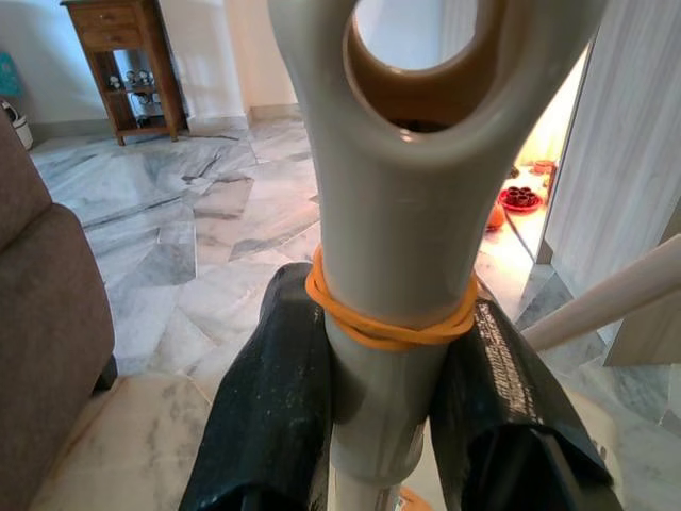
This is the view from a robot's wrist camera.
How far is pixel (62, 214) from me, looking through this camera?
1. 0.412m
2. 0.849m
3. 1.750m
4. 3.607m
2. 0.849m
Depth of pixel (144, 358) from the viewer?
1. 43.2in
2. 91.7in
1. 43.2in
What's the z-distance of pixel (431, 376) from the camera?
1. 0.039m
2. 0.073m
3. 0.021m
2. 0.073m
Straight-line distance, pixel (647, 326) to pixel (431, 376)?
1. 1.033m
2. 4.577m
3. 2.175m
1. 1.033m
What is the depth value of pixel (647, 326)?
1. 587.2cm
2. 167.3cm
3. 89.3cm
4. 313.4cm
3. 89.3cm
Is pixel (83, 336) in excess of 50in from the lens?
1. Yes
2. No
2. No
